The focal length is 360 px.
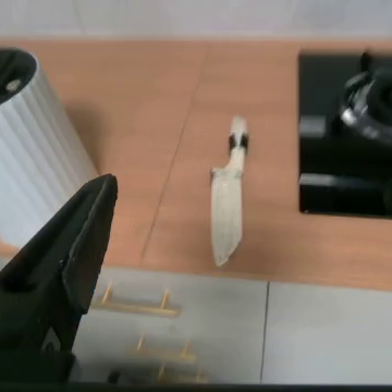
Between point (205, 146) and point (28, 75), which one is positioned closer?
point (28, 75)

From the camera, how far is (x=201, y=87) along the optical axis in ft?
2.194

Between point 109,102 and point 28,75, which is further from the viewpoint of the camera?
point 109,102

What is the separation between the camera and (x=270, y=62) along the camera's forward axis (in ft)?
2.267

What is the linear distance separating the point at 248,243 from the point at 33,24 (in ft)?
2.562

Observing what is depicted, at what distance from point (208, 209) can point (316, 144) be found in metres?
0.203

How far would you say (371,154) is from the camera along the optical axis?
51.7cm

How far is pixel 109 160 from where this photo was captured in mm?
582

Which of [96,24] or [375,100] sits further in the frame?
[96,24]

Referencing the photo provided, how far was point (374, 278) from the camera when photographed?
1.353ft

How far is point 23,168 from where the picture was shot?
40.0 centimetres

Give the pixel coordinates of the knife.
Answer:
[227,202]

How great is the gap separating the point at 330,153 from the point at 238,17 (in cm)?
41.5

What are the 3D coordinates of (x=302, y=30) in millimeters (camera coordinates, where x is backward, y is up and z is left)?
(-754, 362, -232)

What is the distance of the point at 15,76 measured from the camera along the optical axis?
0.397m

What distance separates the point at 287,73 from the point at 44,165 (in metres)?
0.469

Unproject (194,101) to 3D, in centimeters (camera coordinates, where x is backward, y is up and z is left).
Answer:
(-64.6, 17.2, 0.2)

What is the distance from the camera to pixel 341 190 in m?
0.487
